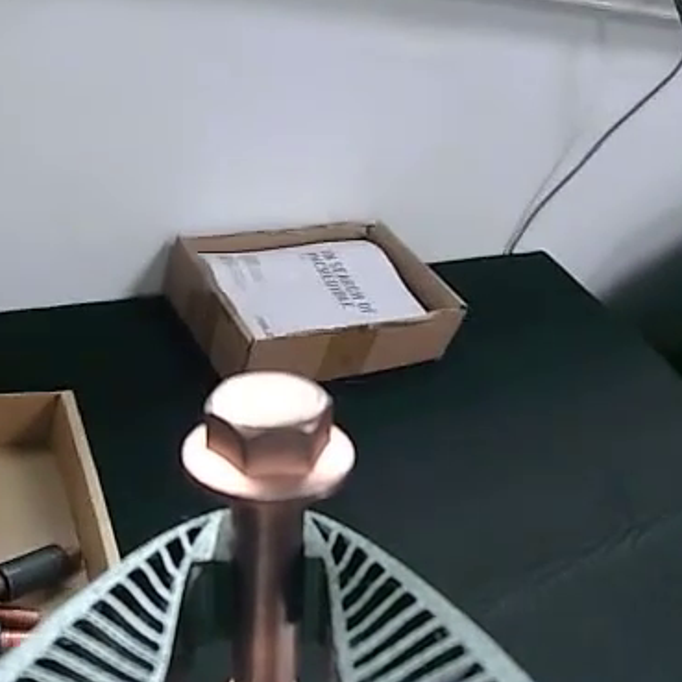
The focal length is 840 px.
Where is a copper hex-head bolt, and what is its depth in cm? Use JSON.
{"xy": [268, 451], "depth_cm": 10.8}
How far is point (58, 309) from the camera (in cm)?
58.6
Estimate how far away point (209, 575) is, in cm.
11.9
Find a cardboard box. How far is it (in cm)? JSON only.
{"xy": [376, 346], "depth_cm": 63.9}
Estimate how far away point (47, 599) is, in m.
0.41
